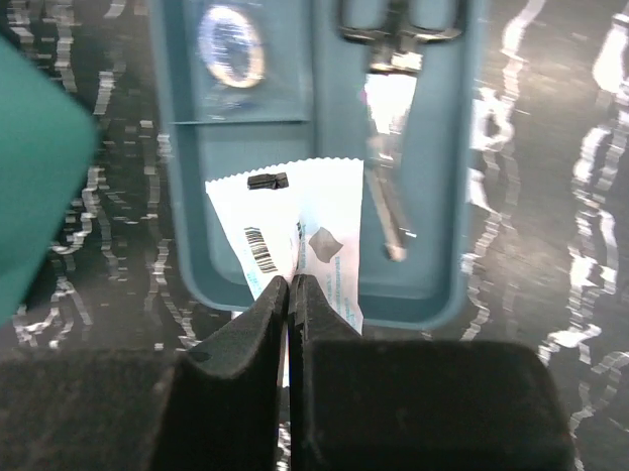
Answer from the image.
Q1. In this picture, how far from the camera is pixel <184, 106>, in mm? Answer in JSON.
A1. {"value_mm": 220}

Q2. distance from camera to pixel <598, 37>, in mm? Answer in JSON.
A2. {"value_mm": 176}

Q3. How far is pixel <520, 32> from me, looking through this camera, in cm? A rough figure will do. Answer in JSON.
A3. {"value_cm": 18}

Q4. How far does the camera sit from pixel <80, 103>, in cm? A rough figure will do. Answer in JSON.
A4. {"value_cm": 25}

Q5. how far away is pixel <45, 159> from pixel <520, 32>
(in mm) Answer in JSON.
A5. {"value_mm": 265}

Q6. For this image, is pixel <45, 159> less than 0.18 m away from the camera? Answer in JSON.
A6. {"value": false}

